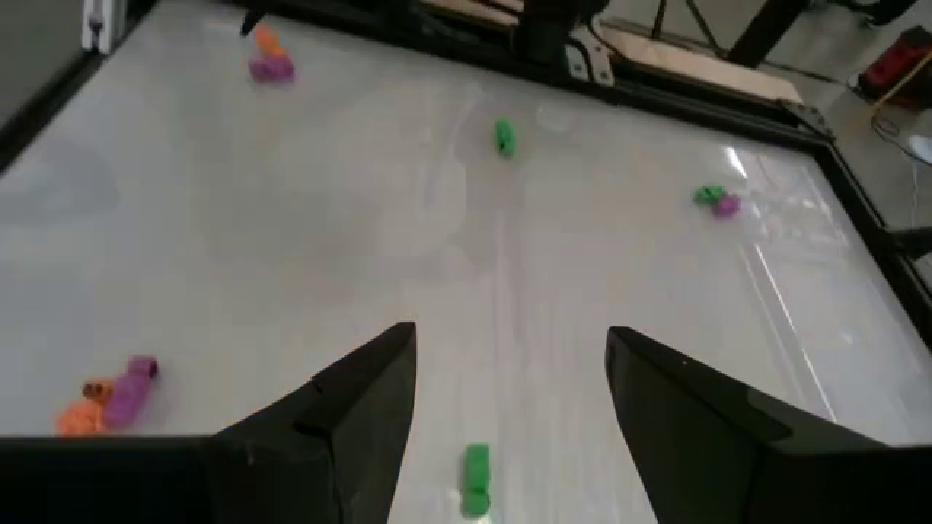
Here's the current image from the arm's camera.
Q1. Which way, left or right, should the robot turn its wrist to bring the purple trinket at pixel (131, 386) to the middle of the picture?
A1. left

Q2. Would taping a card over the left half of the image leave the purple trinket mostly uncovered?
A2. no

